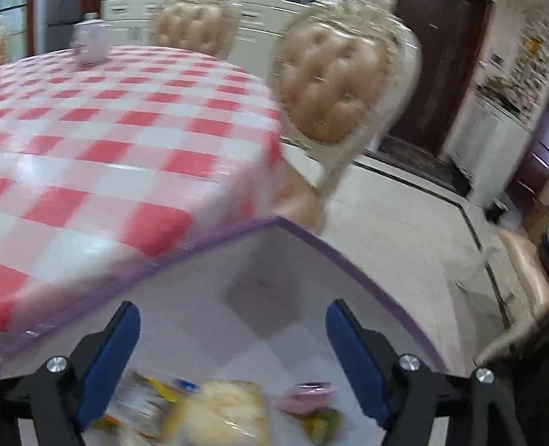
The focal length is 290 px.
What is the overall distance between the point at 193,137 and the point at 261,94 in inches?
10.90

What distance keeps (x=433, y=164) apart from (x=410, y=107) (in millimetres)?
657

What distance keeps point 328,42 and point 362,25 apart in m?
0.125

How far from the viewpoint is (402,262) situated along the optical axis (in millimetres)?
1474

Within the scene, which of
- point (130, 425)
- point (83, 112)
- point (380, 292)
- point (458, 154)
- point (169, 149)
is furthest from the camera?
point (458, 154)

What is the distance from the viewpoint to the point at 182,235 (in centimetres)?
25.5

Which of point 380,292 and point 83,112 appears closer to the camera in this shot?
point 380,292

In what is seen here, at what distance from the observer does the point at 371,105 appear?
0.702 m

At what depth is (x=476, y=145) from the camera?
7.698 ft

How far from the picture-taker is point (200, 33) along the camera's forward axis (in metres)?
1.127

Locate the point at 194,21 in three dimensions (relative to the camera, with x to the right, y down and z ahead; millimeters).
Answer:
(-346, -973, 1108)

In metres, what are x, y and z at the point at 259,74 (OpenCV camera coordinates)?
(-0.085, -1.155, 2.049)

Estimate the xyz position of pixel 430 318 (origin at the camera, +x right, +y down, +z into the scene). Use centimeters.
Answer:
(78.0, 45.4, 122.0)

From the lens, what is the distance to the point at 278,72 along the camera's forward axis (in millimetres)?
922

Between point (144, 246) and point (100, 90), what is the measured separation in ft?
1.470

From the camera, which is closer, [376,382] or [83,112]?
[376,382]

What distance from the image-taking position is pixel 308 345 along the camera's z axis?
314mm

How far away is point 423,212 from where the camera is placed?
76.62 inches

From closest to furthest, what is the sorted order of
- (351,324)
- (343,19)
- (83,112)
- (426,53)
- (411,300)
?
(351,324) < (83,112) < (343,19) < (411,300) < (426,53)

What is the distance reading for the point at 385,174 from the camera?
222.9cm

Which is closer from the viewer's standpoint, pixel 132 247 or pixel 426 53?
pixel 132 247

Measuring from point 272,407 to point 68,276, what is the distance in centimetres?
22.9

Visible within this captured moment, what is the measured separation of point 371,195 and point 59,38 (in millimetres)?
3345
